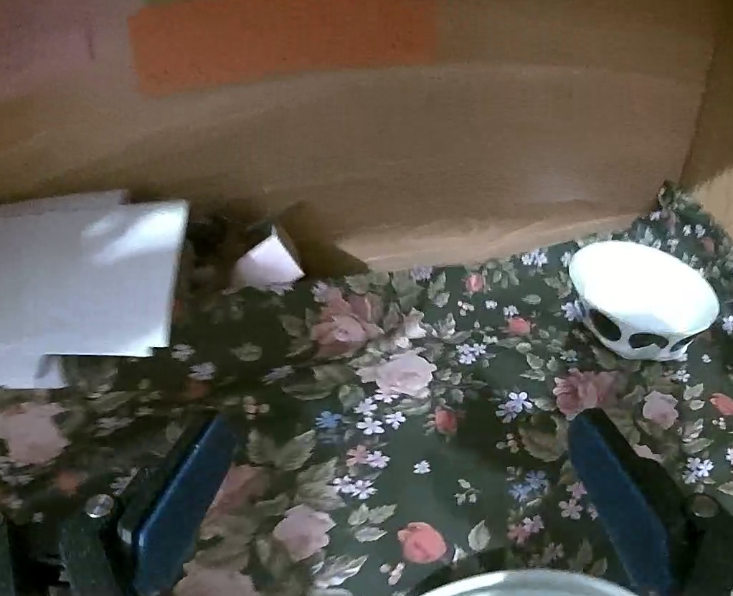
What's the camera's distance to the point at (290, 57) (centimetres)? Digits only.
25.8

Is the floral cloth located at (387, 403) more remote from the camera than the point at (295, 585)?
Yes

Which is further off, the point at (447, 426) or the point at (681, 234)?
point at (681, 234)

